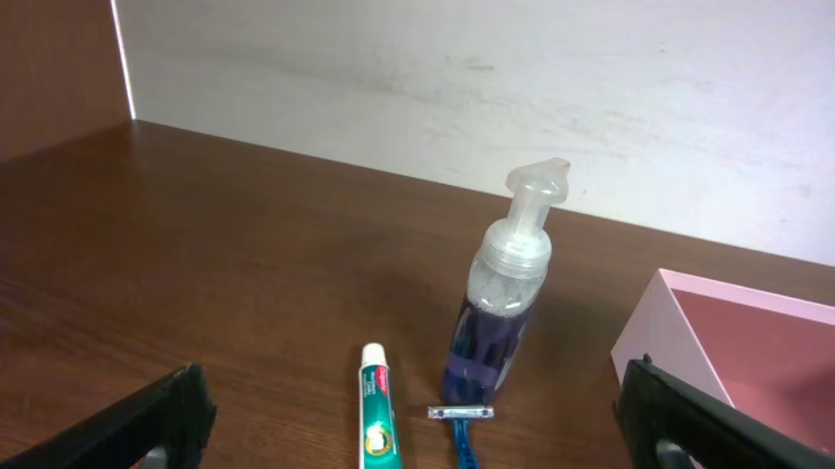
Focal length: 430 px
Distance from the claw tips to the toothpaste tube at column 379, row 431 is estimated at 7 inches.
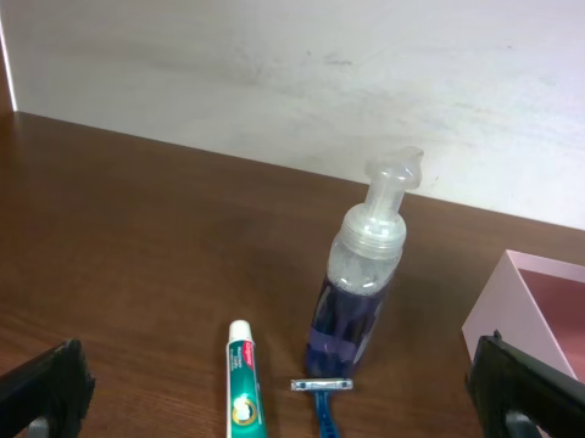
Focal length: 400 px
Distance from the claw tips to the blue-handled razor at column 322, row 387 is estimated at 8 inches.
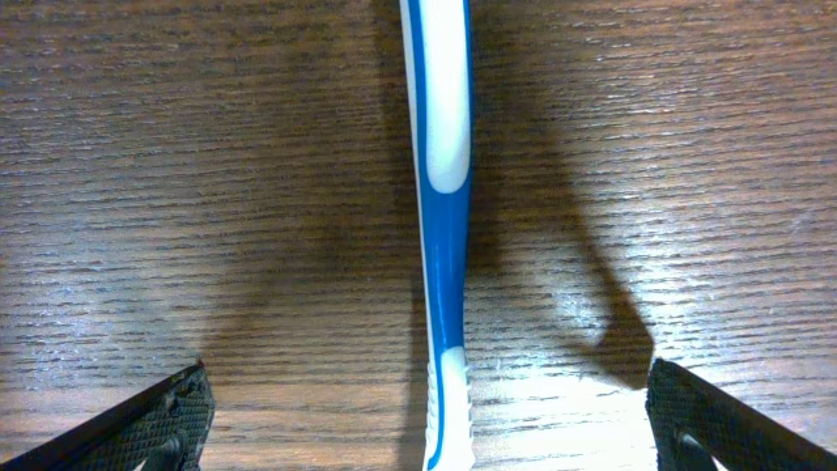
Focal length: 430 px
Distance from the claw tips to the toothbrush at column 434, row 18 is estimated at 3 inches.
